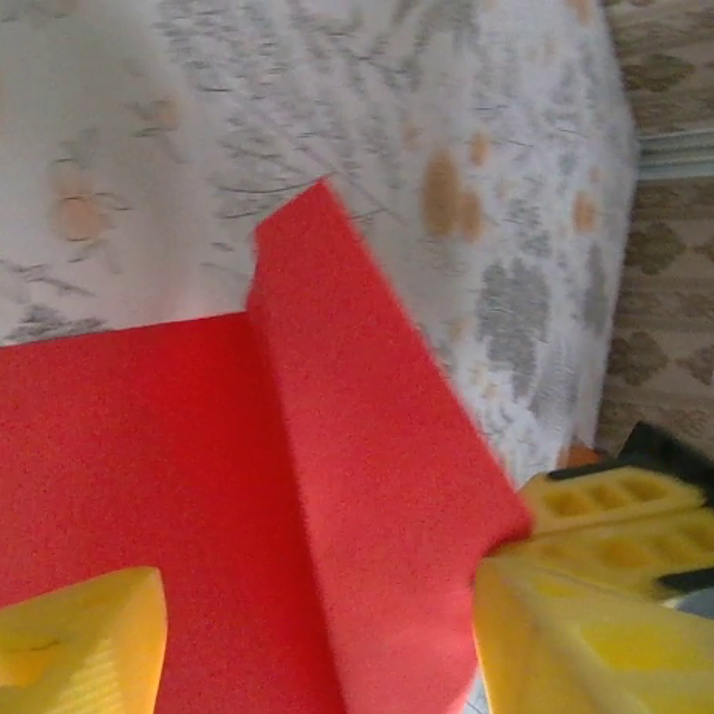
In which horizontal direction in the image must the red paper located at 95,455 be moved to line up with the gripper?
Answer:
Right.
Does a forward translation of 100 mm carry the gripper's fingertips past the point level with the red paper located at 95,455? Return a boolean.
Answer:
True
